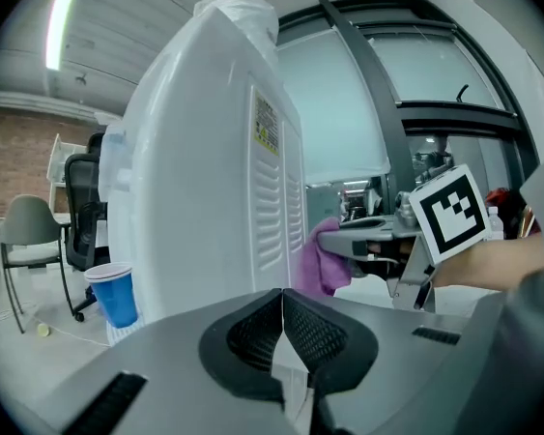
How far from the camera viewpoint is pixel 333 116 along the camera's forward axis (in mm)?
619

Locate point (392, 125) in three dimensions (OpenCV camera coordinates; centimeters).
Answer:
(47.2, -37.0, 41.3)

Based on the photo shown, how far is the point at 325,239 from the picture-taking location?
186mm

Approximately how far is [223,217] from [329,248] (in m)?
0.142

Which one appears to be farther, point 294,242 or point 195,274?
point 294,242

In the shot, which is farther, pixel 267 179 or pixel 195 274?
pixel 267 179

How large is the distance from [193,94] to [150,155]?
0.054m

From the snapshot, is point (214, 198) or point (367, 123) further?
point (367, 123)

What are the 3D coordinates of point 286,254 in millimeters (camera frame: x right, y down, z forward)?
(20, 51, 195)

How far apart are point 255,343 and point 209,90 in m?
0.175

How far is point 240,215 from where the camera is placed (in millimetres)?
118

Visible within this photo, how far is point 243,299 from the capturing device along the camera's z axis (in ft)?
0.295

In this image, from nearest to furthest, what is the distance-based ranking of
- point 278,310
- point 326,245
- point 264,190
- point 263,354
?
point 263,354, point 278,310, point 264,190, point 326,245

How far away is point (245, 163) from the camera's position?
125mm

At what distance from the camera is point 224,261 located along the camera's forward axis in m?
0.102

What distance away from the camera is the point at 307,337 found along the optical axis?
0.074 m

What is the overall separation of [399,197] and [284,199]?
0.148 m

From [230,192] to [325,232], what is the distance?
13.8cm

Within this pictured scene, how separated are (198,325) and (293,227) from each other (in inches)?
6.98

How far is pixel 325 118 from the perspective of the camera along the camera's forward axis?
0.643 meters

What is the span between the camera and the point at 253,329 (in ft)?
0.233

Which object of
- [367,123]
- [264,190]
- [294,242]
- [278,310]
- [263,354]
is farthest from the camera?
[367,123]

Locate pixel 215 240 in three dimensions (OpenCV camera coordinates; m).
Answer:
(-0.043, 0.017, 0.108)
